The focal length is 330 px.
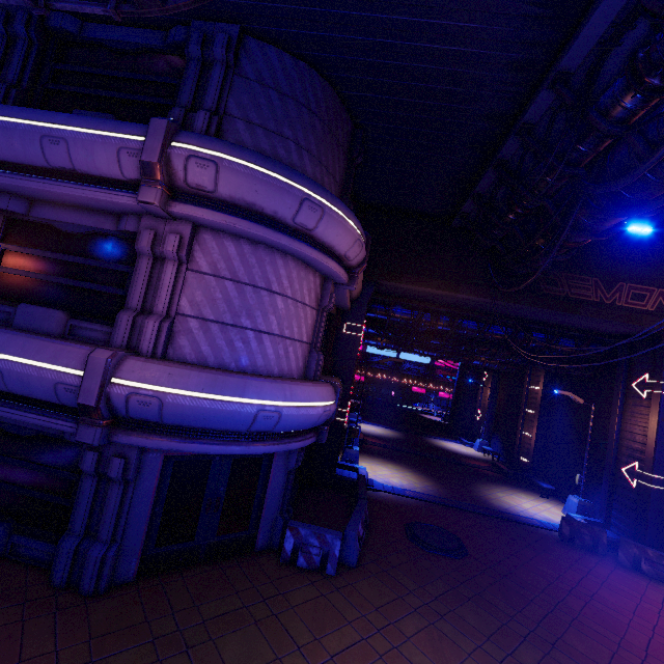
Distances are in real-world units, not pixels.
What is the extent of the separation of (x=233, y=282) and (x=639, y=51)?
8.86m

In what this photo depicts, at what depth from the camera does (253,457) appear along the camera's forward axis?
8.70 meters

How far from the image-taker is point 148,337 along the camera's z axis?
683cm

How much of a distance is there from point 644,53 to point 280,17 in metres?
7.23

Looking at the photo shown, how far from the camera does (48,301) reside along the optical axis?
7742mm

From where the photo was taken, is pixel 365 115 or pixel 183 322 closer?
pixel 183 322

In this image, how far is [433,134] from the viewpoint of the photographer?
10.1m

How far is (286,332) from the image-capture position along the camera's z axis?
8.41 meters

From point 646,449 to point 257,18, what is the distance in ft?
66.4

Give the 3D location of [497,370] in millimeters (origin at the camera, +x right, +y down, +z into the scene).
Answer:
(13917, 3272, 27922)

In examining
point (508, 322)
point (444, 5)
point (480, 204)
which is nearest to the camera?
point (444, 5)

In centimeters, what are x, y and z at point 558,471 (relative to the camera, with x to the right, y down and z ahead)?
(1394, 858, 2042)

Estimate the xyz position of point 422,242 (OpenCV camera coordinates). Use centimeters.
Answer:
(410, -406, 1501)

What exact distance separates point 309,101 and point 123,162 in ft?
15.2

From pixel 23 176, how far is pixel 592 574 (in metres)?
19.7

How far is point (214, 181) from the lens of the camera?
6.63 meters

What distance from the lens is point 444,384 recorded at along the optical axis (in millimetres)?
63031

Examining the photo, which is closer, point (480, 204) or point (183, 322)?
point (183, 322)

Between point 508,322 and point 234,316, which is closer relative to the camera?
point 234,316

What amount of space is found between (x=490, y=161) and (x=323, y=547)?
12.4m

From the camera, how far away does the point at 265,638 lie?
6254mm

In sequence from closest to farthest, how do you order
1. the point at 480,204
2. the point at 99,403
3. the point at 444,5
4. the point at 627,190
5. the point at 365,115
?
the point at 99,403, the point at 444,5, the point at 627,190, the point at 365,115, the point at 480,204

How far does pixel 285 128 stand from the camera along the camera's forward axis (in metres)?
8.00
